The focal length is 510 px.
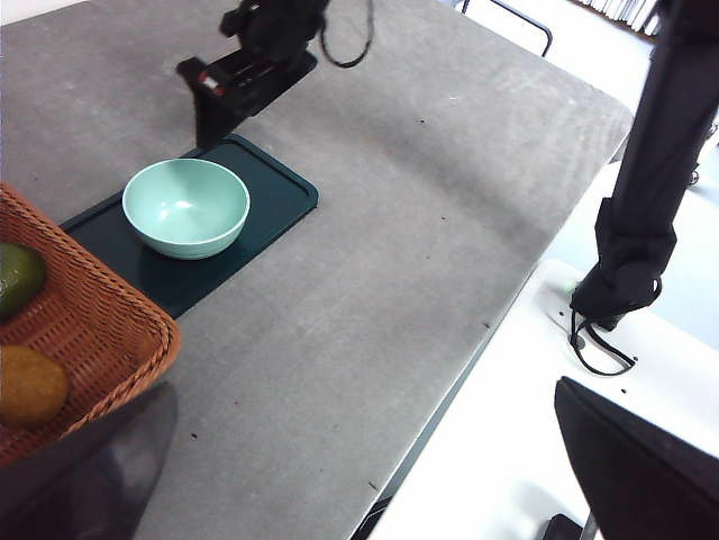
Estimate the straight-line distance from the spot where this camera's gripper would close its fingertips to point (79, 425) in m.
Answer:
0.328

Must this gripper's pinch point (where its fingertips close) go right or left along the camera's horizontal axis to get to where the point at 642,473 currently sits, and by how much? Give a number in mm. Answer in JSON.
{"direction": "right", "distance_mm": 46}

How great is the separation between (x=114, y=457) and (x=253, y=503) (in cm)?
35.9

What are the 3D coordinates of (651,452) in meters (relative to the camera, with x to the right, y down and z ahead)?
(0.047, 0.030, 0.086)

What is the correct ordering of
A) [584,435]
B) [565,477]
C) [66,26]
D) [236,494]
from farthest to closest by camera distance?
[66,26] > [565,477] > [236,494] > [584,435]

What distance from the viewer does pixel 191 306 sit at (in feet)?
1.684

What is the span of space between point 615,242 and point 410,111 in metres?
0.400

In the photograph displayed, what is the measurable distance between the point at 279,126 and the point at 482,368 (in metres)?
0.424

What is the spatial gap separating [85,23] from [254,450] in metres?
0.689

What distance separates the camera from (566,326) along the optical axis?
23.26 inches

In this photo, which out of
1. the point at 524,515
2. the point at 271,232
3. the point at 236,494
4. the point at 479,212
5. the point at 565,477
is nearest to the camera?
the point at 236,494

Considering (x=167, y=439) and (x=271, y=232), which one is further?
(x=271, y=232)

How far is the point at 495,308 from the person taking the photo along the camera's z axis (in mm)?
591

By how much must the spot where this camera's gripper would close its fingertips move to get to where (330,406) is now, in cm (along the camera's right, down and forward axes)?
(-3.6, 9.8, 35.7)

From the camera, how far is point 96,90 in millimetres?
675

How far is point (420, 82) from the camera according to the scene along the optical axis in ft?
2.776

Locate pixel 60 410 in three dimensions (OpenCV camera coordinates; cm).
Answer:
(-24.1, 10.9, 40.1)

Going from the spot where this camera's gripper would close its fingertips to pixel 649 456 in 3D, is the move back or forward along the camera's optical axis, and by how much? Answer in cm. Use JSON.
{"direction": "back", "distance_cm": 3.7}

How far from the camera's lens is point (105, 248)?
1.743ft

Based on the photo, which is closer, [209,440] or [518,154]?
[209,440]

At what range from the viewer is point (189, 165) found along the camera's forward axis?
1.824 feet

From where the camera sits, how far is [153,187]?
0.540 metres

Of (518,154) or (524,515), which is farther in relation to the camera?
(518,154)

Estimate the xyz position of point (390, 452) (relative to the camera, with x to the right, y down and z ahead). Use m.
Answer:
(0.020, 0.165, 0.465)

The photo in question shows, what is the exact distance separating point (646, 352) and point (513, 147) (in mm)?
360

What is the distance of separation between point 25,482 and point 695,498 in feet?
0.335

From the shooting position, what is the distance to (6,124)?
0.609 meters
